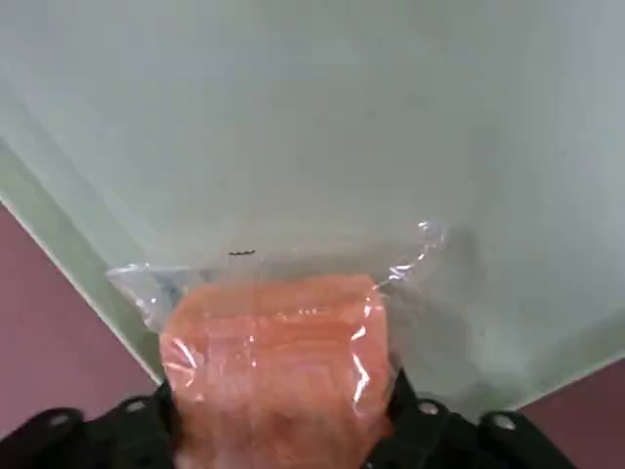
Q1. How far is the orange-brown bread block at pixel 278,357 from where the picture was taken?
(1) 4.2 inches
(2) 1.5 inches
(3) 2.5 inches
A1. 1

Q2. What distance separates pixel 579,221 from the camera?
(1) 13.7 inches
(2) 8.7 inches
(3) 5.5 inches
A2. 3

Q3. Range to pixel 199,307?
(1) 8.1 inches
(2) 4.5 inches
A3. 2

